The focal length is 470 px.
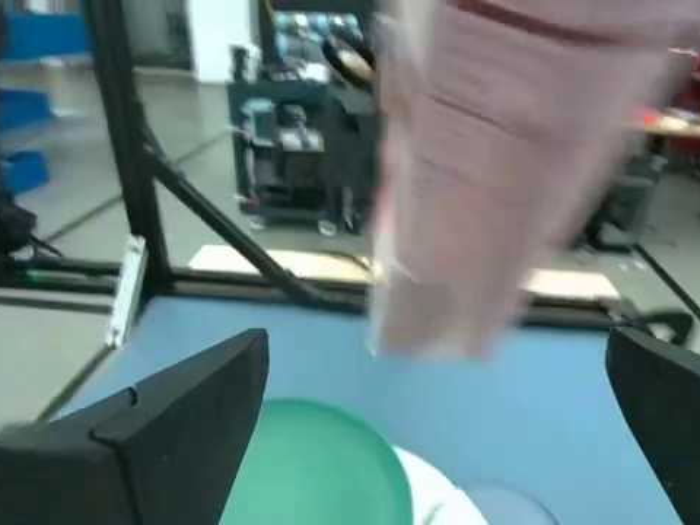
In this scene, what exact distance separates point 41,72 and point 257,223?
2.560 metres

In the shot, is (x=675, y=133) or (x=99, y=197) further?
(x=99, y=197)

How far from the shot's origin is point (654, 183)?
8.556 ft

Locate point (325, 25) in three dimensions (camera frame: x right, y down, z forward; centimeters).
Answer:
(-13.9, -140.8, 280.1)

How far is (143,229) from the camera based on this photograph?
0.691 meters

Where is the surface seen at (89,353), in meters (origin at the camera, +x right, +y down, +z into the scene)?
(-0.344, 0.121, 0.646)

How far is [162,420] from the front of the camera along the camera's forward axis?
0.068 meters

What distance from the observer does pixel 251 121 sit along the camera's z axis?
9.108 feet

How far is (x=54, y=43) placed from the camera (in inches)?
139.84

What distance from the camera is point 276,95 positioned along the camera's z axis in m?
2.808

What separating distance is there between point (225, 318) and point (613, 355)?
640 mm

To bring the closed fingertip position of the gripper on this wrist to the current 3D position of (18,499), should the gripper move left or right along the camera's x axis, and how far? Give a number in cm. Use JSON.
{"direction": "left", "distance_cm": 5.1}

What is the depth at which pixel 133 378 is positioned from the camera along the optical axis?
0.581m

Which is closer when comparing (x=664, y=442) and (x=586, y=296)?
(x=664, y=442)

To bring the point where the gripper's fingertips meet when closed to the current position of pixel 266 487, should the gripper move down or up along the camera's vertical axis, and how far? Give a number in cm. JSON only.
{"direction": "down", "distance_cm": 19.1}

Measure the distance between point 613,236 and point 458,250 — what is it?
3.109 meters

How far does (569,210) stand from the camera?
0.119 m

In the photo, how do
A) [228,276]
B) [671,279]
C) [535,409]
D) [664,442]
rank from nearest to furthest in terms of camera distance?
[664,442]
[535,409]
[228,276]
[671,279]

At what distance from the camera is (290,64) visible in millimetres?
2937

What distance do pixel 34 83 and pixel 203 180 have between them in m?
1.772

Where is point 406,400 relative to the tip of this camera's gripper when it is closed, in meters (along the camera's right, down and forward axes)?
(0.048, 0.146, 0.447)

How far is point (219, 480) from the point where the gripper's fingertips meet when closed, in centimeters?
5.2

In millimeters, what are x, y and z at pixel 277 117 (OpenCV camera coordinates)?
(-413, -842, 2763)

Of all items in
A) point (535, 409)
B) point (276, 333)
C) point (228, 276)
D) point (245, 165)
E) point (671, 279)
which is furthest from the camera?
point (245, 165)

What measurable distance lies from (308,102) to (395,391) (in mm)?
2502

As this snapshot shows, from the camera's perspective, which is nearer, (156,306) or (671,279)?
(156,306)

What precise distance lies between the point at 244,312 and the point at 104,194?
3111 mm
